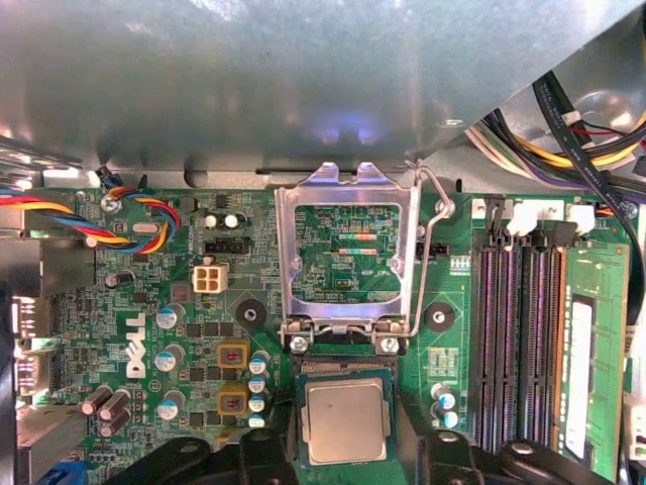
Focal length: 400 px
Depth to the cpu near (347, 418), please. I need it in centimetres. The cpu near (347, 418) sits about 15.1 centimetres away.
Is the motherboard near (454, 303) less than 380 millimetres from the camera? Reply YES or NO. YES
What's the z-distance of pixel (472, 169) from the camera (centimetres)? I'd say 16.7 centimetres.
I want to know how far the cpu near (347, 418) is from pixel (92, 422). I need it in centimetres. That's roughly 10.3 centimetres.
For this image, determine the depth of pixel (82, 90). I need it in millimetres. It's roughly 71 millimetres from the lens.
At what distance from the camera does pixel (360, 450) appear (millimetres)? The camera is 153 millimetres from pixel (360, 450).
